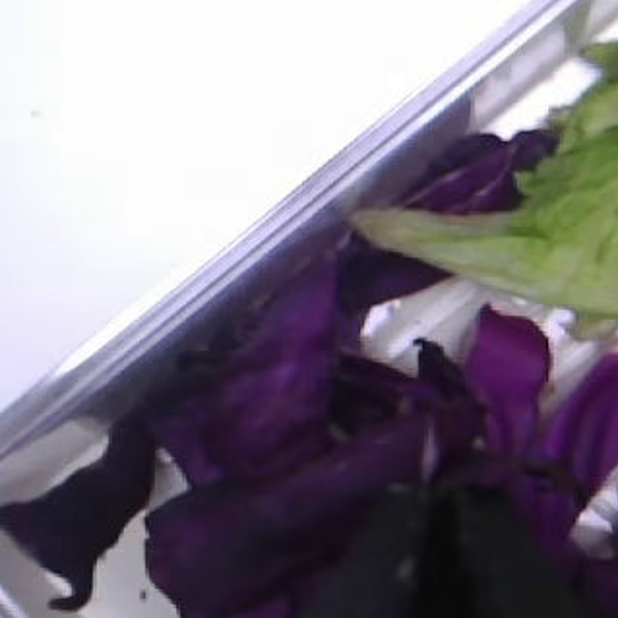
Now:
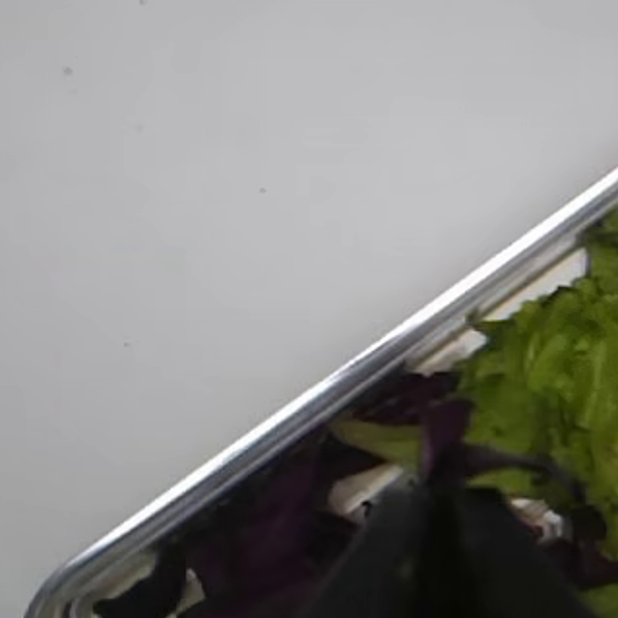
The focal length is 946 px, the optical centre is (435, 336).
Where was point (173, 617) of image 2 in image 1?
[139, 519]
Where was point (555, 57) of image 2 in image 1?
out of view
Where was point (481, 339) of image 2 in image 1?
[591, 74]
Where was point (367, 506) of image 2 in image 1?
[421, 347]
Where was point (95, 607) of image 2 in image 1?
out of view
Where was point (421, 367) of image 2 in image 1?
[496, 122]
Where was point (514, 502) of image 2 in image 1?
out of view
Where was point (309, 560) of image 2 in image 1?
[335, 431]
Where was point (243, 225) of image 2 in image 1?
out of view
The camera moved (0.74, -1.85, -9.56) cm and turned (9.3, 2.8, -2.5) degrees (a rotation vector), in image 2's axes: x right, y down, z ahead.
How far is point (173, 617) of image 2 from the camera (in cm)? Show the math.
Same point in image 1: (139, 519)
Lens distortion: small
Corrected for the turn = (139, 519) rotated by (-9.3, -2.8, 2.5) degrees = (61, 674)
Parallax in x = 61 − 173 = -112 px
Pixels from centre = 61 − 435 = -374 px
Depth = (focal length × move right − pixels from centre × move ahead) ÷ parallax = (946 × 0.74 − (-374) × (-9.56)) ÷ (-112) = (700.04 − 3575.44) ÷ (-112) = -2875.4 ÷ (-112) = 25.7 cm
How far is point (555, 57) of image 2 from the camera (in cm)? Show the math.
Same point in image 1: out of view, so can't triangulate
Depth ≈ 27.6 cm
